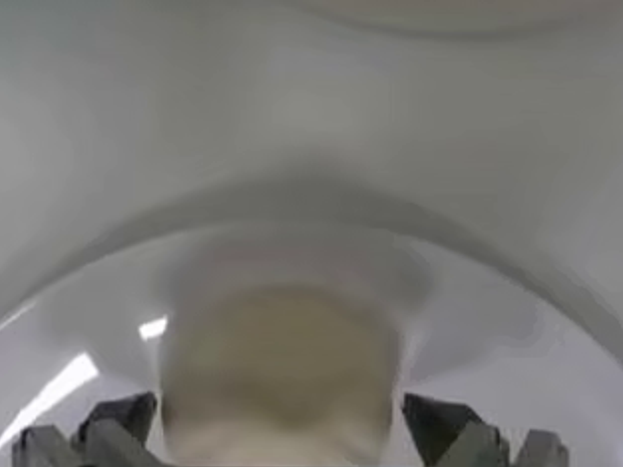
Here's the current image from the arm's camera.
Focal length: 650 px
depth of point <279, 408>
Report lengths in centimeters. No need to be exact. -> About 24 cm from the camera.
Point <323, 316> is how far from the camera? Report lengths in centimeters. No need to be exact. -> 24 cm from the camera.
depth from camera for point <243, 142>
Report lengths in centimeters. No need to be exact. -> 26 cm, roughly.
